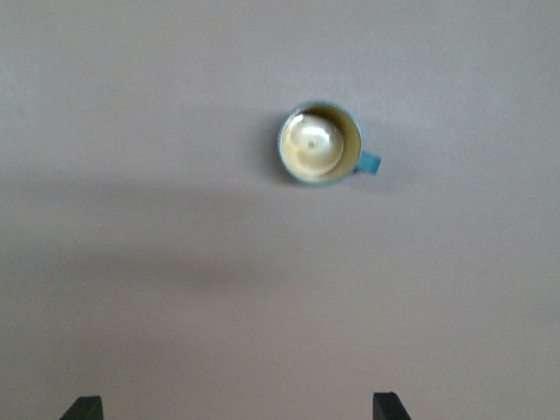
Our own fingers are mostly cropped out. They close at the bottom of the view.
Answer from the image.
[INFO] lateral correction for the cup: Right.
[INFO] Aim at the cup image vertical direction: Up.
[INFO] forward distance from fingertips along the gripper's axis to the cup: 37.7 cm.
